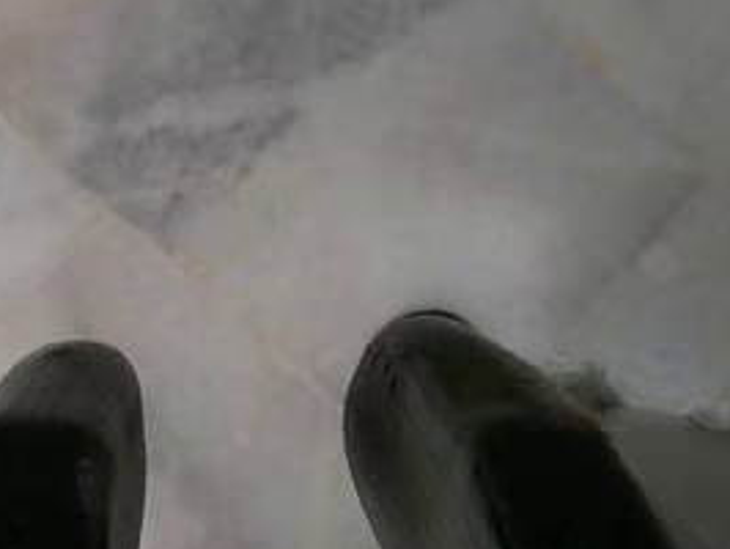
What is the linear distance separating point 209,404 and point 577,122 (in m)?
0.275

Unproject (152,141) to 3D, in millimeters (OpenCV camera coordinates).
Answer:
(-128, -80, 660)

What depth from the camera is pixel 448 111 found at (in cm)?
68.2

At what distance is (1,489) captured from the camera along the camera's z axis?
2.55 inches

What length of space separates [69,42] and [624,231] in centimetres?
34.9

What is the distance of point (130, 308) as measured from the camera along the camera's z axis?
2.139 ft

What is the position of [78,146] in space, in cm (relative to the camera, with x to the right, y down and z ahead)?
(-17.2, -7.7, 65.5)

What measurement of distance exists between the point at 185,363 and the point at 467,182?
0.199m

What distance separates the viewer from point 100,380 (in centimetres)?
7.7

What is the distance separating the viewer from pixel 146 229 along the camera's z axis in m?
0.656

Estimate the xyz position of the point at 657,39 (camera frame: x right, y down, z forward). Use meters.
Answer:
(0.169, -0.139, 0.700)

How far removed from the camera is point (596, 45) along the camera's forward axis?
69.6 centimetres

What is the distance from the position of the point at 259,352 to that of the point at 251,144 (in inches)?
4.91

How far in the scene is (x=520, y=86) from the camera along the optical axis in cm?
68.8

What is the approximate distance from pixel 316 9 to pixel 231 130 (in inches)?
3.51

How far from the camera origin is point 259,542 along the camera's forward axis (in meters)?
0.652

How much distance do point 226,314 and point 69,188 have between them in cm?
12.1

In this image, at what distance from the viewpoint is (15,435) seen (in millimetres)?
70
